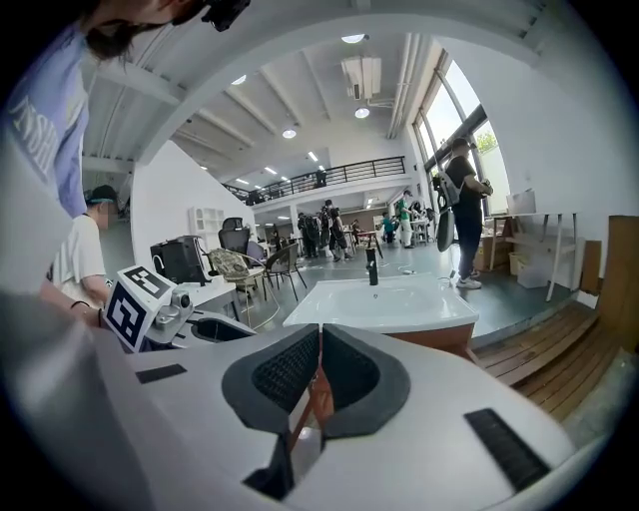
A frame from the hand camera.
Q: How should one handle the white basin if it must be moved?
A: Support it firmly from beneath on both sides and avoid knocking its rim.
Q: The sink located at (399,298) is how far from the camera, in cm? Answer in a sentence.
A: Judging by eye, the sink located at (399,298) is 60 centimeters from the camera.
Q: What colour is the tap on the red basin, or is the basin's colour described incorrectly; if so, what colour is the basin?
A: White
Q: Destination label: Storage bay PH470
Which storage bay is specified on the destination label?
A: Storage bay PH470
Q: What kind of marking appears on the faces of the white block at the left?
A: It bears black-and-white square patterns resembling fiducial markers.
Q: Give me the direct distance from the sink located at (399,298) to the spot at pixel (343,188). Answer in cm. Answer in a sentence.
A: The vector from the sink located at (399,298) to the spot at pixel (343,188) has a length of 619 centimeters.
